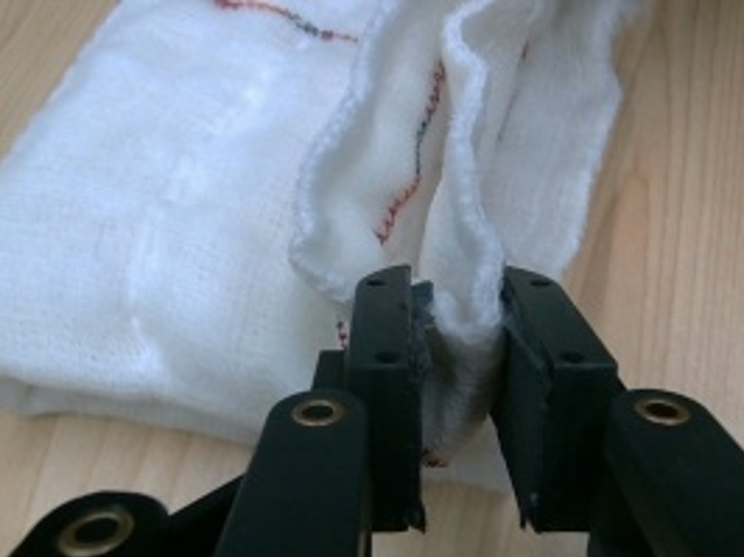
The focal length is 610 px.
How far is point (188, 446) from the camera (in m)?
0.14
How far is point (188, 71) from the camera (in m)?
0.14
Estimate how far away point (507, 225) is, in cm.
12.5
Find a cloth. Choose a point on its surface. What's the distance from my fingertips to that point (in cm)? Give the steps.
Where the fingertips would meet: at (438, 310), depth ~ 10.8 cm
Cloth: at (272, 146), depth ~ 13.1 cm
Forward = object depth - fingertip depth = 13.1 - 10.8 = 2.3 cm
Right of the fingertips ~ -3.5 cm
Down from the fingertips ~ -3.6 cm
Distance = sqrt(forward**2 + right**2 + down**2) = sqrt(2.3**2 + (-3.5)**2 + (-3.6)**2) = 5.5 cm
